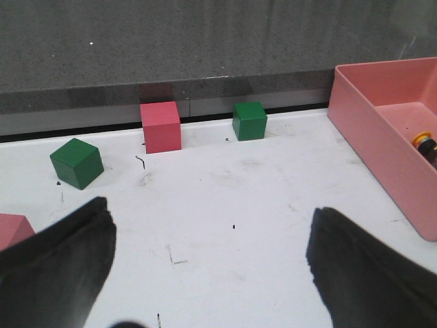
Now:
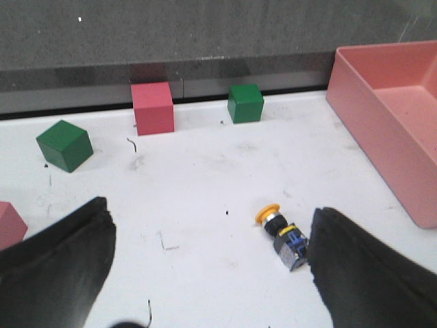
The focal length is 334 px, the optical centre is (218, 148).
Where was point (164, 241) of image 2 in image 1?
[173, 255]
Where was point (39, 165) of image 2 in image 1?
[51, 182]
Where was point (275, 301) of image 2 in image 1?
[283, 313]
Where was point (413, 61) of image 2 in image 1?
[411, 78]
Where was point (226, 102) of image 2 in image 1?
[231, 120]
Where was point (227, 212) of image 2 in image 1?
[233, 227]
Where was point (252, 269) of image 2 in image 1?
[259, 282]
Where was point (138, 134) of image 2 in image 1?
[147, 152]
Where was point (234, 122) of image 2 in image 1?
[239, 139]
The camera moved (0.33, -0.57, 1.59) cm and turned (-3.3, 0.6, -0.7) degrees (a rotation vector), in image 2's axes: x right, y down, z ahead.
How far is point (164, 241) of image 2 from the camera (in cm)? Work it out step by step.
In image 1: (173, 255)
Lens distortion: small
With the camera's turn undone = (173, 255) rotated by (3.3, -0.6, 0.7) degrees = (169, 234)
Parallax in y = 234 - 241 = -7 px, too small to triangulate
Depth by eye ≈ 41.6 cm
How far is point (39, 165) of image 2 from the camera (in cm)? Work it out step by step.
In image 1: (51, 182)
Lens distortion: small
With the camera's turn undone = (51, 182) rotated by (3.3, -0.6, 0.7) degrees = (47, 161)
Parallax in x = 47 - 39 = 8 px, too small to triangulate
Depth by eye ≈ 48.6 cm
